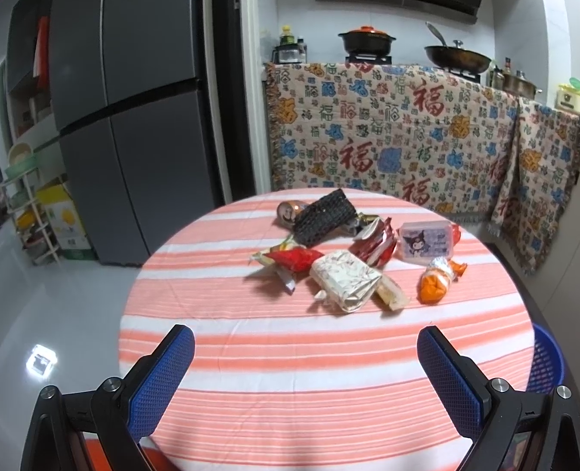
farther item, the round table at (314, 380) vs the white patterned packet at (345, 280)	The white patterned packet
the grey fridge at (134, 96) z-depth	0.764 m
camera depth of the orange wrapper at (435, 284)	0.320 m
the spot at (409, 94) vs the spot at (441, 418) farther	The spot at (409, 94)
distance camera to the red wrapper at (293, 257)	0.363 m
greater camera distance (the spot at (267, 206), the spot at (169, 280))	The spot at (267, 206)
estimated depth of the spot at (422, 256)	0.388 m
camera depth of the spot at (226, 347)	0.290 m
